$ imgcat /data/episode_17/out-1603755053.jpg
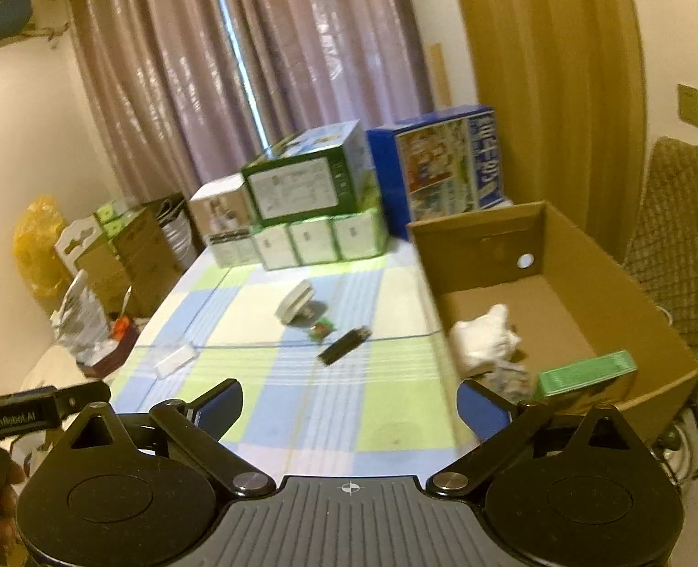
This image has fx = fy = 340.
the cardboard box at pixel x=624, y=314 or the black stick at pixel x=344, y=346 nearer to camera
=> The cardboard box.
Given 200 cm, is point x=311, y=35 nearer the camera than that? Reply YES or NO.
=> YES.
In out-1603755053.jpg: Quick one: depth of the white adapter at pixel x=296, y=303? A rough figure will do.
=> 51 cm.
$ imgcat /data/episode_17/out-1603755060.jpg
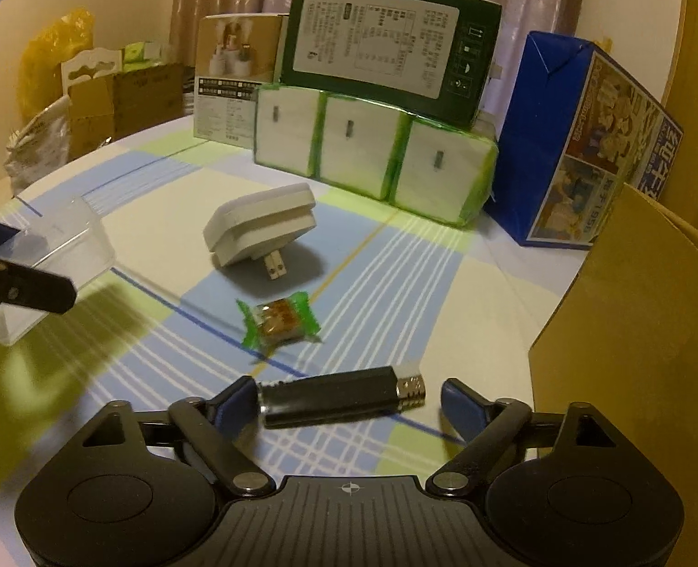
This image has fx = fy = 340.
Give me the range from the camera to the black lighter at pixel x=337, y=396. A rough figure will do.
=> 15 cm.
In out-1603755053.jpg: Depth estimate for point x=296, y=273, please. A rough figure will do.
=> 67 cm.
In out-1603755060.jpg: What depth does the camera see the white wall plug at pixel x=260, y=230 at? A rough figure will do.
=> 19 cm.
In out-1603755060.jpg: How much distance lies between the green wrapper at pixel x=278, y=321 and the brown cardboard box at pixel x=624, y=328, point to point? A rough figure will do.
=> 17 cm.
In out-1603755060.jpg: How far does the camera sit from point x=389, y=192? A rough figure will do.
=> 33 cm.
